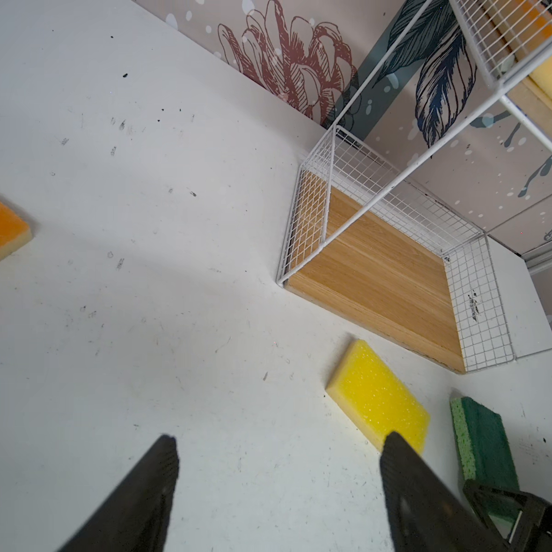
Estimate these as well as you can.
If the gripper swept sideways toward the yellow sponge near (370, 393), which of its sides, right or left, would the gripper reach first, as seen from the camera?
Left
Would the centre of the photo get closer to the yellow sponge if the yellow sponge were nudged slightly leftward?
Yes
